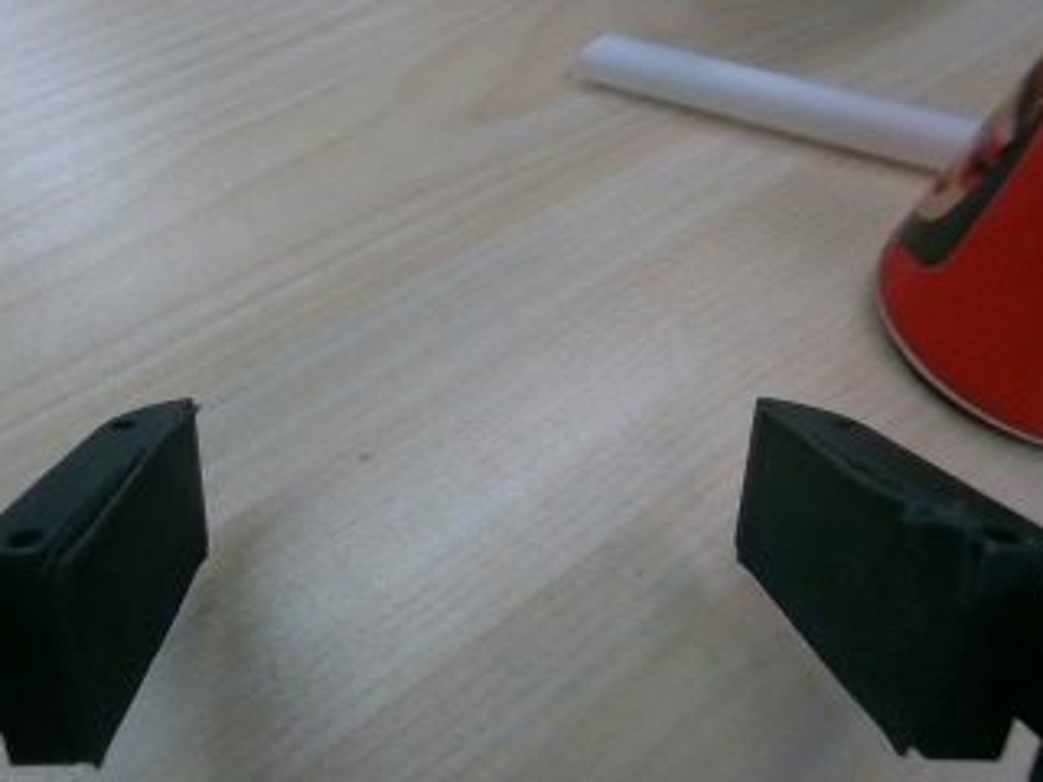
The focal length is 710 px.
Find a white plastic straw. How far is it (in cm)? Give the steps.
Position in the image: (777, 99)
Edge pixels: (770, 128), (782, 77)
Apparent span = √((782 - 770)² + (128 - 77)²) = 52 px
True span ≈ 1.1 cm
Depth = focal length · true span / apparent span = 710 · 1.1 / 52 = 15.0 cm
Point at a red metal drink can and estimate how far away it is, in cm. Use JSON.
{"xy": [1018, 275], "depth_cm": 10.9}
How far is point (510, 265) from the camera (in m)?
0.142
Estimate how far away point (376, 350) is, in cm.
13.0
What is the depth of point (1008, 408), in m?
0.118
